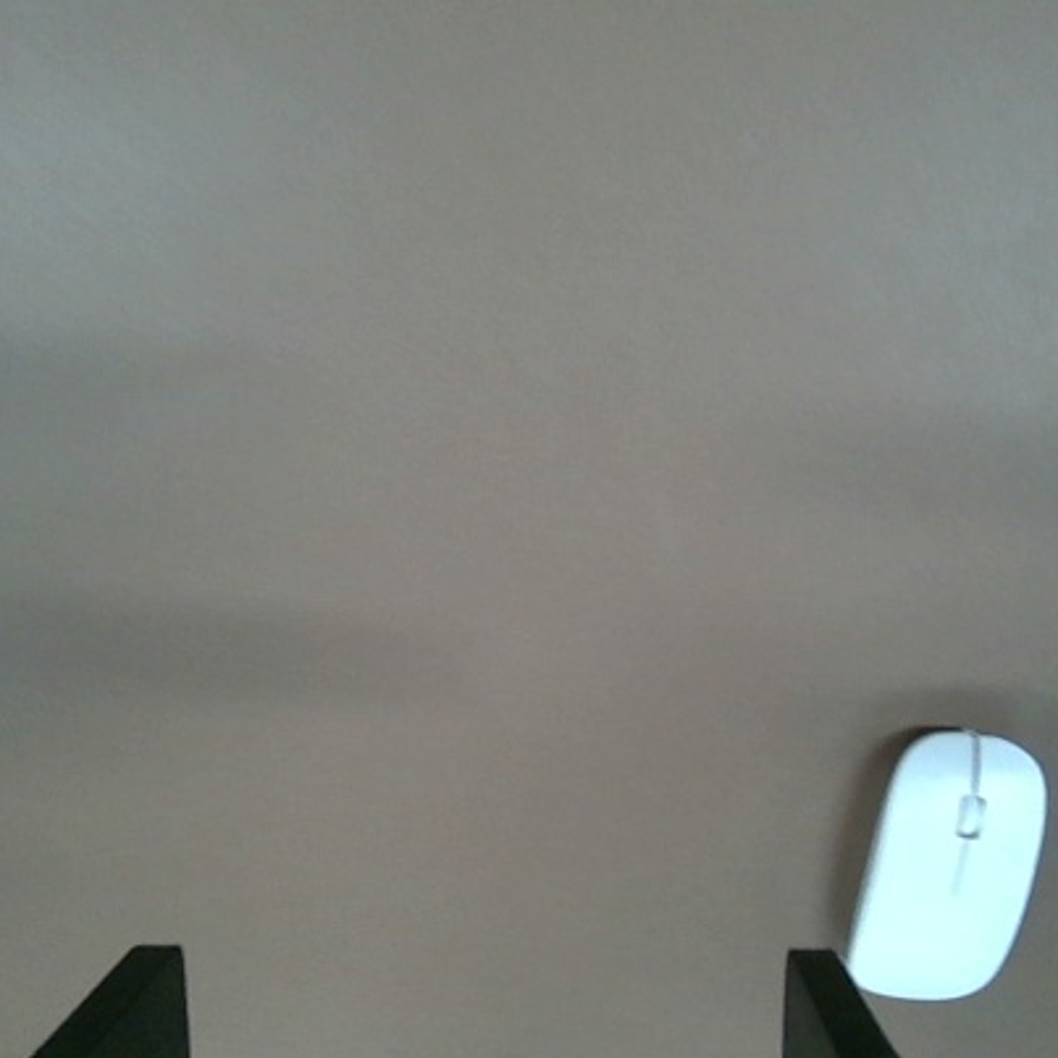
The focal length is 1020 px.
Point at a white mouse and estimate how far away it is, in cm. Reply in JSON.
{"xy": [951, 865], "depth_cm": 36.4}
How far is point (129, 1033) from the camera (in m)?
0.130
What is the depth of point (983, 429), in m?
0.340
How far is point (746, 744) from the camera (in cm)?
37.5
